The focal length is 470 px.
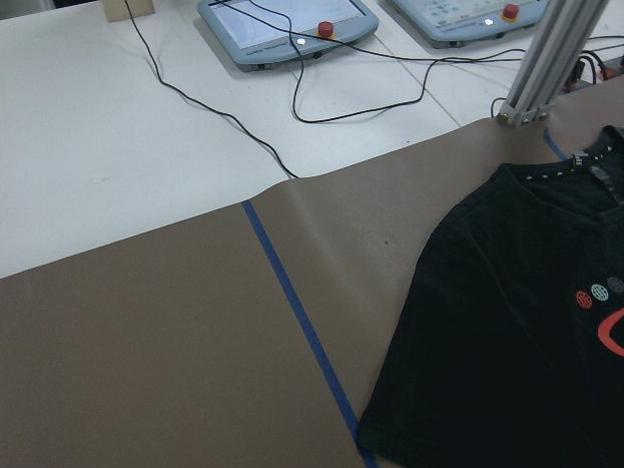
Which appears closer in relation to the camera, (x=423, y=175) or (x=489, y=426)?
(x=489, y=426)

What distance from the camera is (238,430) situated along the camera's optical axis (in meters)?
0.393

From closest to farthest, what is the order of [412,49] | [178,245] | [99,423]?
[99,423], [178,245], [412,49]

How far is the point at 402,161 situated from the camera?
57.8cm

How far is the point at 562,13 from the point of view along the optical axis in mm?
501

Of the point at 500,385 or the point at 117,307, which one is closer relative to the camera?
the point at 500,385

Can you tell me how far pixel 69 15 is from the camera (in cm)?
91.2

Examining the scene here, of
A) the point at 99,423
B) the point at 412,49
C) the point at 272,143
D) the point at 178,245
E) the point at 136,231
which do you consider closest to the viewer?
the point at 99,423

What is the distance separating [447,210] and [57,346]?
0.426m

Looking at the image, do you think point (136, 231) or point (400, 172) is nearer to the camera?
point (400, 172)

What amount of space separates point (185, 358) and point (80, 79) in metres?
0.605

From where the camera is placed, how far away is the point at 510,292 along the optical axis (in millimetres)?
476

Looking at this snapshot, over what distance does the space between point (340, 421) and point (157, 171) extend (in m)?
0.459

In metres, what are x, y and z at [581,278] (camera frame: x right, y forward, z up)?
(0.281, 0.485, -0.046)

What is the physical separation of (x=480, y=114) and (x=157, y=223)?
0.558 m

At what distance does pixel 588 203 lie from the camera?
1.799 ft

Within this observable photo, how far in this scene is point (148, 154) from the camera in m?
0.709

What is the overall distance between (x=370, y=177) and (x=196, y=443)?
1.118ft

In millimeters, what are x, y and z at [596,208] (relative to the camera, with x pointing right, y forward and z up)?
(333, 544, 29)

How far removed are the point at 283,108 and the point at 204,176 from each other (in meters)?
0.194

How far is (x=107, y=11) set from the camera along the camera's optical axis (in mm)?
898

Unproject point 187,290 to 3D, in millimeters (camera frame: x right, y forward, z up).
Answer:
(-124, 467, -56)

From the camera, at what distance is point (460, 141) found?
0.603m
